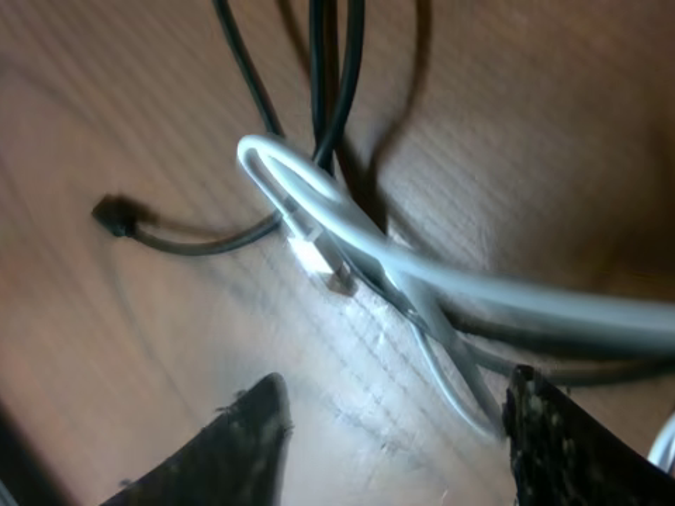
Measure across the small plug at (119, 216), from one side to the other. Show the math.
Real size ≈ 1.8 cm
Edge pixels: (107, 229), (135, 201)
Apparent size = √((135 − 107)² + (229 − 201)²) = 40 px
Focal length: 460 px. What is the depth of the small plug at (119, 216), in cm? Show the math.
Distance = focal length × real size ÷ apparent size = 460 × 1.8 ÷ 40 = 20.7 cm
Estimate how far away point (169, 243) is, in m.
0.192
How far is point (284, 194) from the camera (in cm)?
16.3
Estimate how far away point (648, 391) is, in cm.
12.6
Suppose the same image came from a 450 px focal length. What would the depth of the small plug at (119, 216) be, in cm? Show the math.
Distance = focal length × real size ÷ apparent size = 450 × 1.8 ÷ 40 = 20.2 cm
